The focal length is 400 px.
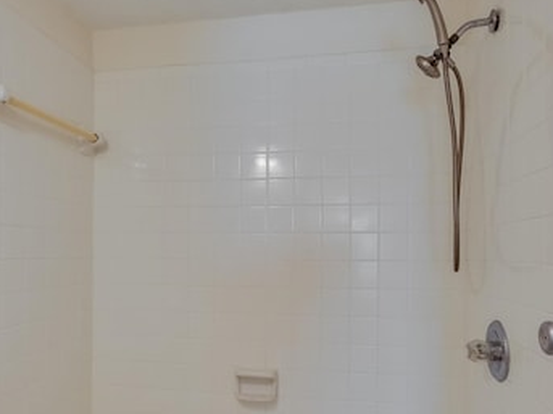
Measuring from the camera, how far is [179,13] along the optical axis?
1.66 m

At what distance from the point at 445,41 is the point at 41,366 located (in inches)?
65.2

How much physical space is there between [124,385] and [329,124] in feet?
4.38

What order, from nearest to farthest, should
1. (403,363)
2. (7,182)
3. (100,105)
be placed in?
1. (7,182)
2. (403,363)
3. (100,105)

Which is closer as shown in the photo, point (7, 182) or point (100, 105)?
point (7, 182)

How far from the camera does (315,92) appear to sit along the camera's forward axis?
1.62 meters

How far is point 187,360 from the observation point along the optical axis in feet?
5.07

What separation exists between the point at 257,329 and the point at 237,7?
1.24 meters

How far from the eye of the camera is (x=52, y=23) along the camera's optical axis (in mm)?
1489

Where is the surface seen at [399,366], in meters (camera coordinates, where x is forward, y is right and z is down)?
(1.46, 0.45, 0.60)

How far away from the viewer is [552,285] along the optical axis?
863 millimetres

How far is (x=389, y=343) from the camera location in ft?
4.83

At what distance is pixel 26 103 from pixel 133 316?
866 mm

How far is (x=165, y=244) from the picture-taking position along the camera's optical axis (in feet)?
5.33

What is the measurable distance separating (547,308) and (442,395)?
72cm

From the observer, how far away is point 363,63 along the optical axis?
161 centimetres

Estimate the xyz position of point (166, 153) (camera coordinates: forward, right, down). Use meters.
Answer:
(1.67, -0.46, -0.21)

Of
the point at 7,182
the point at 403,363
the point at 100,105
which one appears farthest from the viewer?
the point at 100,105

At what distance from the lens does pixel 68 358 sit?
4.67 feet

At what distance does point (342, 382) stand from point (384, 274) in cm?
44

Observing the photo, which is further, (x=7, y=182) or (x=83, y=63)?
(x=83, y=63)

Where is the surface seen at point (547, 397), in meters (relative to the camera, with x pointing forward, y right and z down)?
(0.85, 0.57, 0.41)
